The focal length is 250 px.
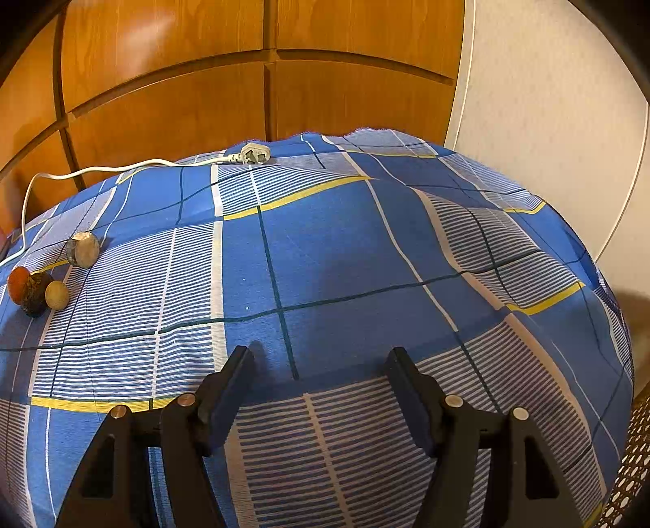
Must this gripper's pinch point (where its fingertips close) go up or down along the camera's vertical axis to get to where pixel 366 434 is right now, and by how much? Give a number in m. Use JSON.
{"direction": "down", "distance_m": 0.030}

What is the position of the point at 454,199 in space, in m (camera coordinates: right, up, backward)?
(0.160, 0.099, -0.253)

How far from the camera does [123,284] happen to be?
0.15 metres

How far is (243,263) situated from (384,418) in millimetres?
128

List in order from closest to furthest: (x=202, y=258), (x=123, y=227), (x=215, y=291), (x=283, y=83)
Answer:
(x=215, y=291), (x=202, y=258), (x=123, y=227), (x=283, y=83)

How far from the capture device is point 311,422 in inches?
3.83

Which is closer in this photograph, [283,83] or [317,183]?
[317,183]

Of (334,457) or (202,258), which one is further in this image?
(202,258)

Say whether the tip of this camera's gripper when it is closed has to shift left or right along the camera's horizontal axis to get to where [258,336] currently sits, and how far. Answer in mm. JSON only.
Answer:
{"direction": "left", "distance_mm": 33}

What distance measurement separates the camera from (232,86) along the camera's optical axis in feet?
0.92

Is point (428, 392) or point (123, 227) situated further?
point (123, 227)

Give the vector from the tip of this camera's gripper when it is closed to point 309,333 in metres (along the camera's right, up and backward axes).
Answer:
(-0.006, 0.010, -0.001)

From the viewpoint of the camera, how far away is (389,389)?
10.9 centimetres

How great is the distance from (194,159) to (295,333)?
32.8 centimetres

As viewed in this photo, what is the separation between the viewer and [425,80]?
34.1 centimetres

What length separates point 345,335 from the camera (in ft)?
0.43

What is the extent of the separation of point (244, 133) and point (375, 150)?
0.705 feet

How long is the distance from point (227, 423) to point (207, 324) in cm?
6.9

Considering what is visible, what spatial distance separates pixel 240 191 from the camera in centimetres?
21.3

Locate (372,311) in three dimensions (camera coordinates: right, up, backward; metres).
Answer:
(0.031, -0.016, -0.141)

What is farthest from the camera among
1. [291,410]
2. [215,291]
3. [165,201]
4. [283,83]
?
[283,83]

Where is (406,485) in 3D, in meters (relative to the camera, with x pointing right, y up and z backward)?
(0.037, -0.086, -0.075)

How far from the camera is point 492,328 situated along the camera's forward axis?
5.06 inches

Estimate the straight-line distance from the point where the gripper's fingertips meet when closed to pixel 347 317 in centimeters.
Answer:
2.5

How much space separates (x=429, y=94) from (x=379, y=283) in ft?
1.58

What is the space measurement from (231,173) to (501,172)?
1.578 ft

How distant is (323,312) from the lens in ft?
0.46
